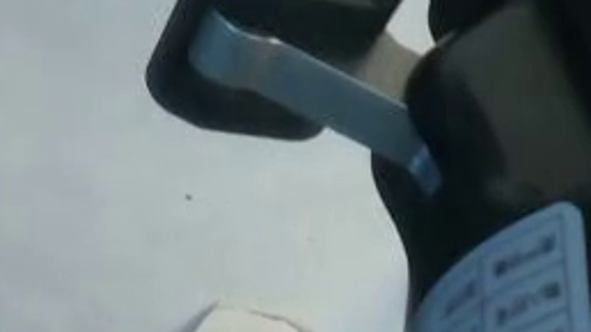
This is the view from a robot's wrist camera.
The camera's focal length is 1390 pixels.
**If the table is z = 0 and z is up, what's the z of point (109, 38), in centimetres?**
0.0 centimetres.

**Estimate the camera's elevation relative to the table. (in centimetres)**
42.7 centimetres.

